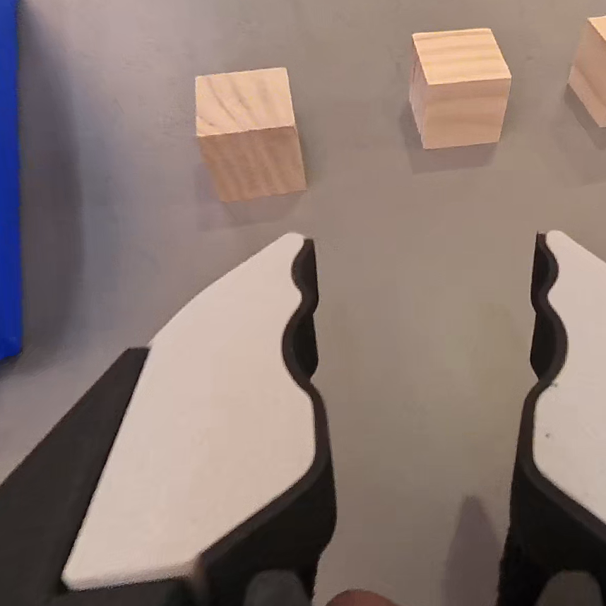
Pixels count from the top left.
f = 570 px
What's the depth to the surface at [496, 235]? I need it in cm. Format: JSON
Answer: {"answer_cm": 23.9}
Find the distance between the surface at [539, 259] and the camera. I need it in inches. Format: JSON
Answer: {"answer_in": 4.4}
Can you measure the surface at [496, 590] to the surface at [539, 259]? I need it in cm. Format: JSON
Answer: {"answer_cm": 11.5}
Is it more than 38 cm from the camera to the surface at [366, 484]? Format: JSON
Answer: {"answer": false}
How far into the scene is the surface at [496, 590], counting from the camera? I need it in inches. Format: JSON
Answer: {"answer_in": 6.7}
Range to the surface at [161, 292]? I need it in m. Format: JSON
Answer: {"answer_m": 0.247}
